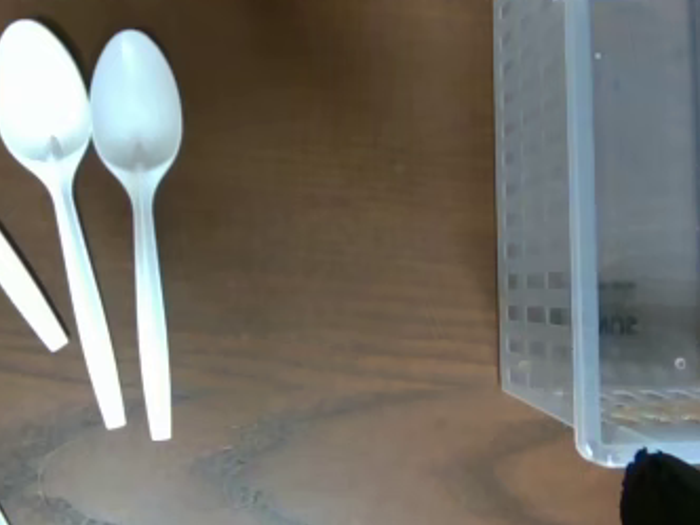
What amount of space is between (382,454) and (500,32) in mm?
197

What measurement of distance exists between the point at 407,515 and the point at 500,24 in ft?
0.74

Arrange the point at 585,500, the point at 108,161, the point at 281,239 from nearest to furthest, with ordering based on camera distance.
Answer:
the point at 108,161
the point at 281,239
the point at 585,500

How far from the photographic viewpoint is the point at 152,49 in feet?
0.94

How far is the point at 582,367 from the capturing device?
232 millimetres

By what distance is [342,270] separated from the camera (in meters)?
0.30

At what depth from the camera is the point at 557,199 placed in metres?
0.26

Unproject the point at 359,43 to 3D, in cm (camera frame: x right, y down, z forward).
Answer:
(0.4, -10.0, 31.1)

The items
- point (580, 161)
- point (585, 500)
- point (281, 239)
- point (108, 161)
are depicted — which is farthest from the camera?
point (585, 500)

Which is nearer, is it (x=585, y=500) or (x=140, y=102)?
(x=140, y=102)

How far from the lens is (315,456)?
298mm

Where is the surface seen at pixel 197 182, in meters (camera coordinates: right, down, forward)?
(-0.066, -0.035, 0.292)

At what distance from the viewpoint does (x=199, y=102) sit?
293 millimetres

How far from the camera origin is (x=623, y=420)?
0.27 m

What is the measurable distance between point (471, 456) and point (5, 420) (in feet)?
0.66

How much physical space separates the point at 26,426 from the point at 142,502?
57 mm

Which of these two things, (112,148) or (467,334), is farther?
(467,334)

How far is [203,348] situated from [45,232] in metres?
0.08

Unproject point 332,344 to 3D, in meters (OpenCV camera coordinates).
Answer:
(-0.008, 0.036, 0.302)

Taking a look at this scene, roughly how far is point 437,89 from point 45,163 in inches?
6.93

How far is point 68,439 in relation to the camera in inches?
10.85

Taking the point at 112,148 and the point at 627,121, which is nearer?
the point at 112,148

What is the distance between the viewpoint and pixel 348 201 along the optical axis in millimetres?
307
